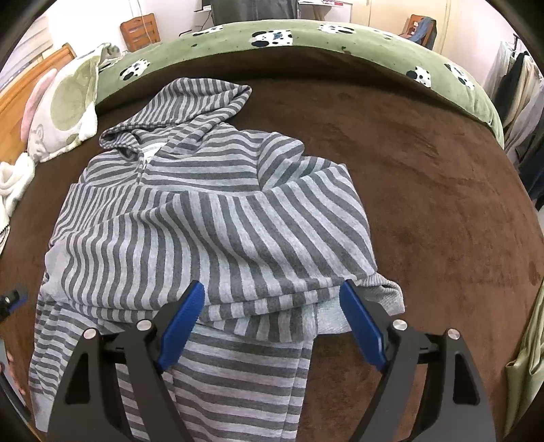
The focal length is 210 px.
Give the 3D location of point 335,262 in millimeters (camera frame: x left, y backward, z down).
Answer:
(-50, -156, 29)

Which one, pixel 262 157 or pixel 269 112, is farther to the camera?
pixel 269 112

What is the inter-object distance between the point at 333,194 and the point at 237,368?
18.1cm

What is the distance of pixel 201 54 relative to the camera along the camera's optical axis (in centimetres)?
34.4

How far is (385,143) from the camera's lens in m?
0.289

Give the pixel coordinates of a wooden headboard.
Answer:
(20,91)

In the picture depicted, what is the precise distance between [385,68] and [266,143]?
384mm

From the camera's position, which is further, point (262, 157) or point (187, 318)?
point (262, 157)

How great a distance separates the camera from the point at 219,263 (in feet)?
0.552

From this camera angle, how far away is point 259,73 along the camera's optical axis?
397 millimetres

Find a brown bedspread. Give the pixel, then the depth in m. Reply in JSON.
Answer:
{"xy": [424, 190], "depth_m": 0.239}

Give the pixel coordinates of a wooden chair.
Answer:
(139, 29)

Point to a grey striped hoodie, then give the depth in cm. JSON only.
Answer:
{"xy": [203, 217], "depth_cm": 17.4}

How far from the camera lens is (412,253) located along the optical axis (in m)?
0.194

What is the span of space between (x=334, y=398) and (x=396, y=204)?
0.744 ft

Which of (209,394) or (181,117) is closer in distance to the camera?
(209,394)

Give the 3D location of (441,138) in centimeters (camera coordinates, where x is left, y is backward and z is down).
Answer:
(-36.2, -30.4, -18.5)

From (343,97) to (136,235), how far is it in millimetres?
442

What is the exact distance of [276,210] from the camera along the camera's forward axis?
18.6 centimetres

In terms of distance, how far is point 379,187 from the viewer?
0.243 meters

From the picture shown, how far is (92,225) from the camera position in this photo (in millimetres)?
216

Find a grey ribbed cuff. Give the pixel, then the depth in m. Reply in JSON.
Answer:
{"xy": [388, 295], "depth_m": 0.151}
